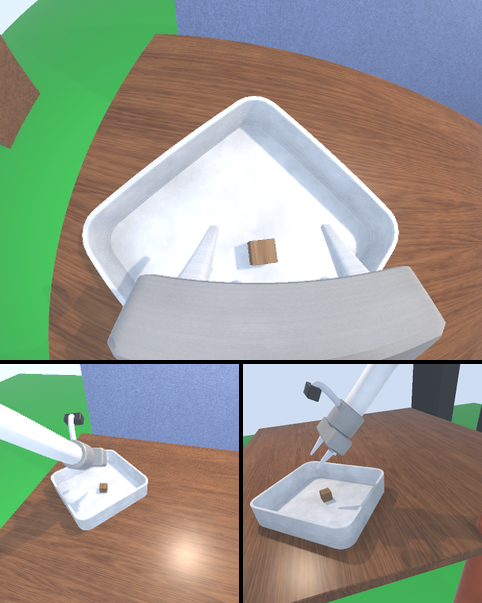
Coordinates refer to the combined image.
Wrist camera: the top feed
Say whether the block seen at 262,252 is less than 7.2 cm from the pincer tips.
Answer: Nope.
